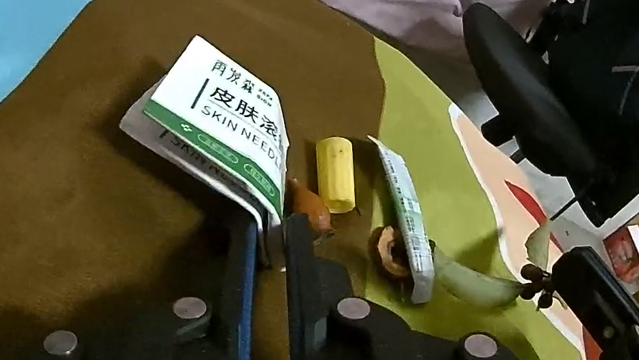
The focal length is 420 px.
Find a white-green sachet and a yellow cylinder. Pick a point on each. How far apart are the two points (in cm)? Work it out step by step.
White-green sachet: pixel (405, 206), depth ≈ 17.1 cm
Yellow cylinder: pixel (336, 176), depth ≈ 16.5 cm
Gap in the image plane ≈ 3.5 cm
Depth gap = 17.1 − 16.5 = 0.6 cm
Distance = √(gap in the image plane² + depth gap²) = √(3.5² + 0.6²) = 3.6 cm
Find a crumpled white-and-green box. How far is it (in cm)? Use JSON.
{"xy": [224, 125], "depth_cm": 12.2}
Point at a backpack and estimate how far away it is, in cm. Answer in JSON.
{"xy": [625, 83], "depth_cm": 51.6}
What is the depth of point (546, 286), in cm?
13.5
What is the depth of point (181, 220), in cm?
11.8
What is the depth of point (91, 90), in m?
0.135
